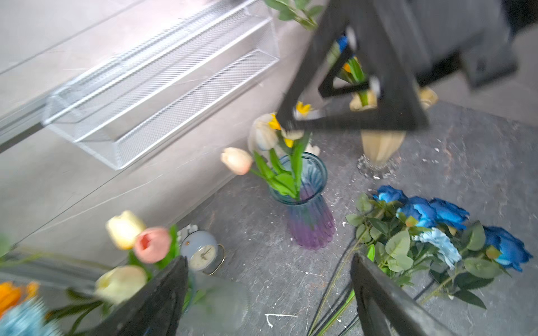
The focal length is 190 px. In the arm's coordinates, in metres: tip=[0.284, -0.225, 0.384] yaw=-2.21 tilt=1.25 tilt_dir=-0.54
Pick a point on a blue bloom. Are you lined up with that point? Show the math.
Blue bloom: at (434, 237)
Where the gripper would land if it went straight down: (327, 331)
Offset right in the image ~ 0.219 m
Offset up in the image ~ 0.111 m
Image right, in the arm's axes = (cos(yaw), sin(yaw)) = (cos(-2.21), sin(-2.21)) = (-0.597, -0.803)
Image up, in the arm's axes = (-sin(yaw), cos(yaw)) = (0.803, -0.597)
Move = offset right * image right + offset up * image up = 0.219 * (-0.597, -0.803) + 0.111 * (0.803, -0.597) = (-0.042, -0.242) m
Goal = tip + move = (0.284, -0.225) + (-0.042, -0.242) = (0.242, -0.467) m
Distance to move = sqrt((-0.042)**2 + (-0.242)**2) = 0.246 m
Lined up (within 0.02 m)? 0.246 >= 0.02, so no
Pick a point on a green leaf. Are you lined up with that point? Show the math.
Green leaf: at (464, 295)
Where the gripper would land if it went straight down: (327, 331)
Offset right in the image ~ 0.227 m
Offset up in the image ~ 0.033 m
Image right, in the arm's axes = (cos(yaw), sin(yaw)) = (cos(-2.21), sin(-2.21)) = (-0.597, -0.803)
Image up, in the arm's axes = (-sin(yaw), cos(yaw)) = (0.803, -0.597)
Move = offset right * image right + offset up * image up = 0.227 * (-0.597, -0.803) + 0.033 * (0.803, -0.597) = (-0.109, -0.202) m
Goal = tip + move = (0.284, -0.225) + (-0.109, -0.202) = (0.175, -0.427) m
Distance to move = sqrt((-0.109)**2 + (-0.202)**2) = 0.230 m
Lined up (within 0.02 m)? 0.230 >= 0.02, so no
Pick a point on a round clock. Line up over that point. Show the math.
Round clock: at (199, 245)
Where the gripper would land if it went straight down: (327, 331)
Offset right in the image ~ -0.268 m
Offset up in the image ~ 0.151 m
Image right, in the arm's axes = (cos(yaw), sin(yaw)) = (cos(-2.21), sin(-2.21)) = (-0.597, -0.803)
Image up, in the arm's axes = (-sin(yaw), cos(yaw)) = (0.803, -0.597)
Move = offset right * image right + offset up * image up = -0.268 * (-0.597, -0.803) + 0.151 * (0.803, -0.597) = (0.281, 0.125) m
Goal = tip + move = (0.284, -0.225) + (0.281, 0.125) = (0.565, -0.100) m
Distance to move = sqrt(0.281**2 + 0.125**2) = 0.308 m
Lined up already (within 0.02 m)? 0.308 >= 0.02, so no
